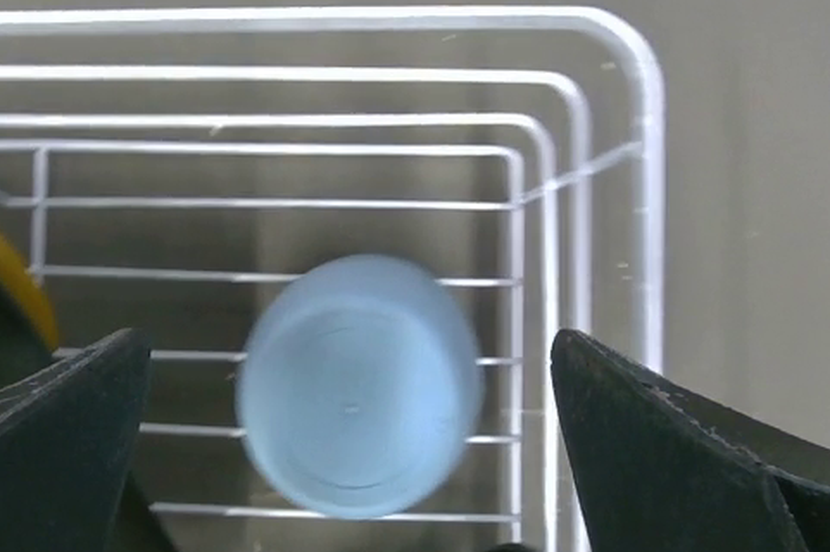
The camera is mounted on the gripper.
- what depth is the upside-down light blue cup at
I need it in meters.
- 0.156m
- Can the hand, opened 0.032m, get around the upside-down light blue cup? Reply YES or NO.
- NO
